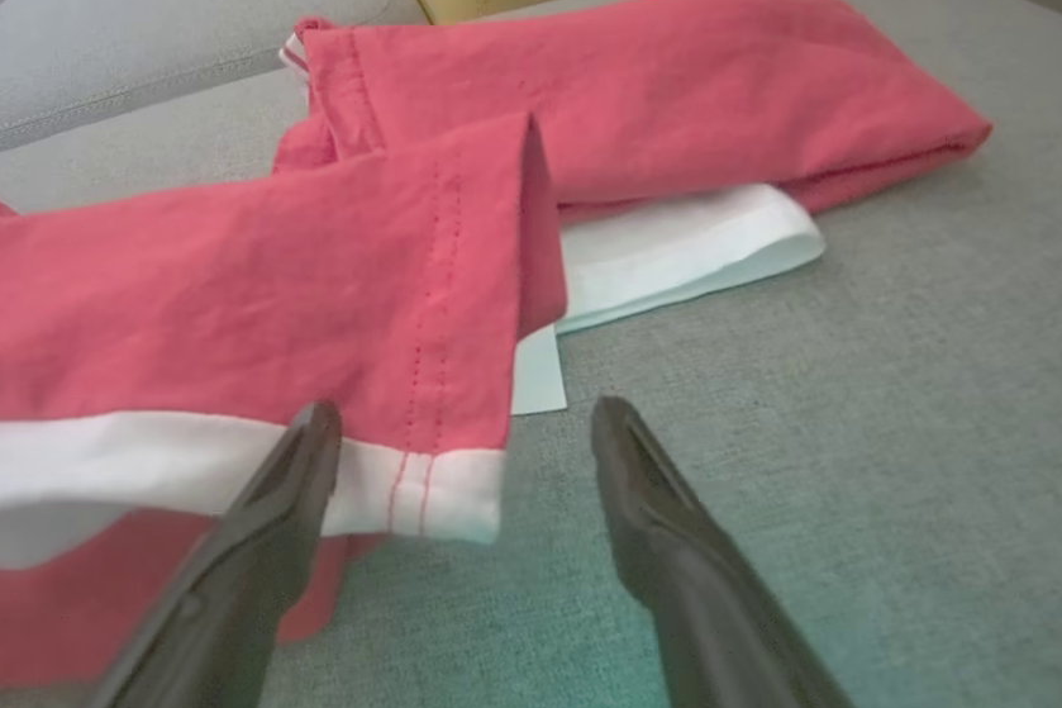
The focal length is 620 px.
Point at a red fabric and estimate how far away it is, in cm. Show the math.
Location: (717, 86)
Endpoints: (312, 107), (936, 81)
Apparent size = sqrt((936 - 312)**2 + (107 - 81)**2) = 625 px
Physical size ~ 19.9 cm
Distance = focal length * physical size / apparent size = 620 * 19.9 / 625 = 19.7 cm
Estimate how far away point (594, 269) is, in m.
0.181
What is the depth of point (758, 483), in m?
0.143
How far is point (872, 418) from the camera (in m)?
0.148
